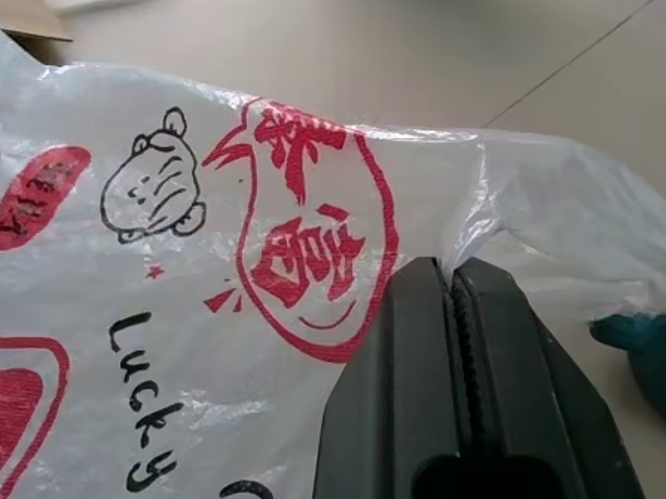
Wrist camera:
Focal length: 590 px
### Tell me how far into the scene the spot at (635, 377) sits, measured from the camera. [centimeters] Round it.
22

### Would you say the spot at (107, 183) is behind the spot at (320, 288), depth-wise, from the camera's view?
Yes

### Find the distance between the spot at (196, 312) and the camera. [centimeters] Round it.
14

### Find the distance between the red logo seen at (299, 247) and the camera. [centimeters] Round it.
14

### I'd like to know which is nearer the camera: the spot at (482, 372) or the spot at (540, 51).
spot at (482, 372)

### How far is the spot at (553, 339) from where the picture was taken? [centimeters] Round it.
7

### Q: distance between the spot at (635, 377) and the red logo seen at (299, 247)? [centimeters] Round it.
15

